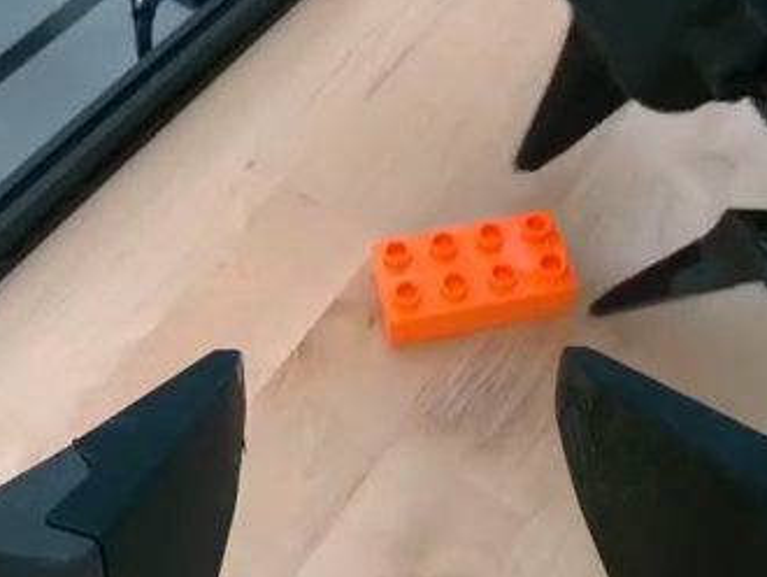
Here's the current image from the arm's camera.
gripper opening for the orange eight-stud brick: 37 mm.
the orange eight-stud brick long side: 63 mm.
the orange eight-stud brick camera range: 251 mm.
